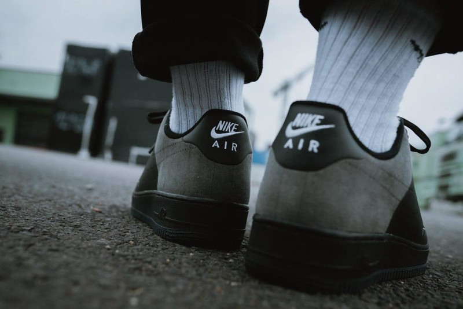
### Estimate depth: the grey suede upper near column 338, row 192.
22.2 centimetres

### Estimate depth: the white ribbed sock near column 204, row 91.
31.3 centimetres

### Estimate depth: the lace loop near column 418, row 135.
30.3 centimetres

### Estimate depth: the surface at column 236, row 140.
29.3 centimetres

